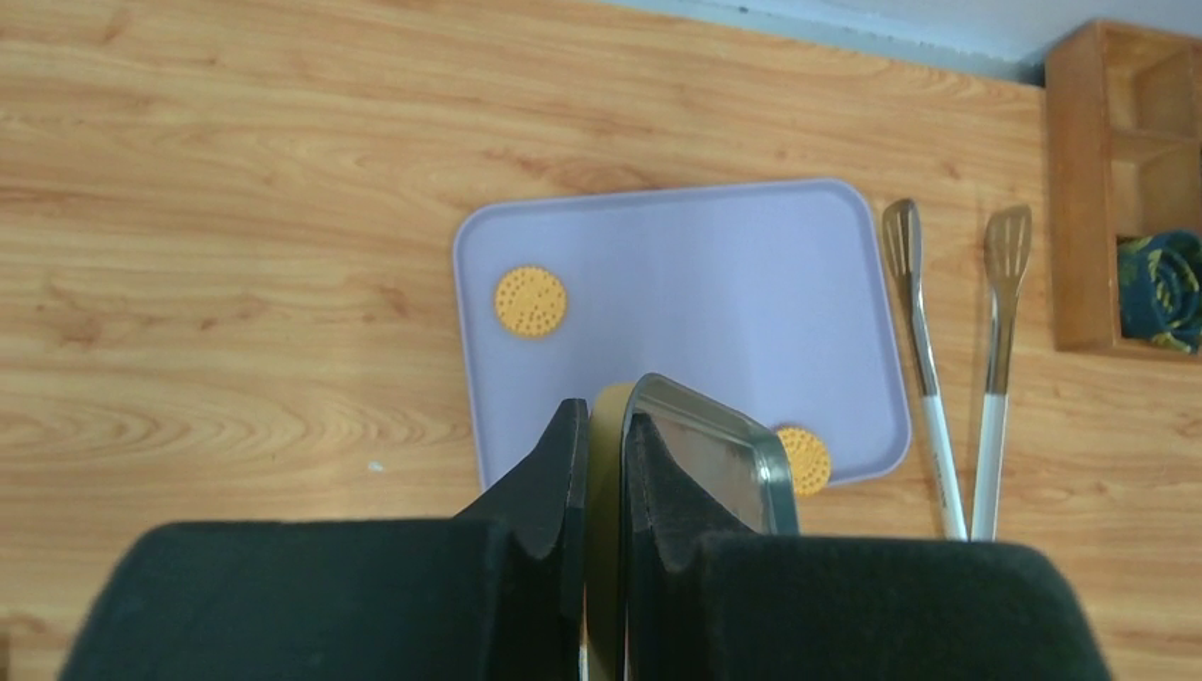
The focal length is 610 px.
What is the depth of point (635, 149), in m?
0.443
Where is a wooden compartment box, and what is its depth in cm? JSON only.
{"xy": [1124, 70], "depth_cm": 52.0}
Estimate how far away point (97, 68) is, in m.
0.383
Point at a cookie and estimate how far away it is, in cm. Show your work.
Position in the image: (528, 297)
Edges: (493, 302), (566, 302)
Apparent span = 566 - 493 = 73 px
True span ≈ 4.8 cm
Distance = focal length * true span / apparent span = 610 * 4.8 / 73 = 40.1 cm
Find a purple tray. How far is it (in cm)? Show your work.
Position in the image: (723, 280)
Edges: (464, 356), (892, 327)
Apparent span = sqrt((892 - 464)^2 + (356 - 327)^2) = 429 px
True span ≈ 31.1 cm
Distance = focal length * true span / apparent span = 610 * 31.1 / 429 = 44.2 cm
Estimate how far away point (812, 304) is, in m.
0.450
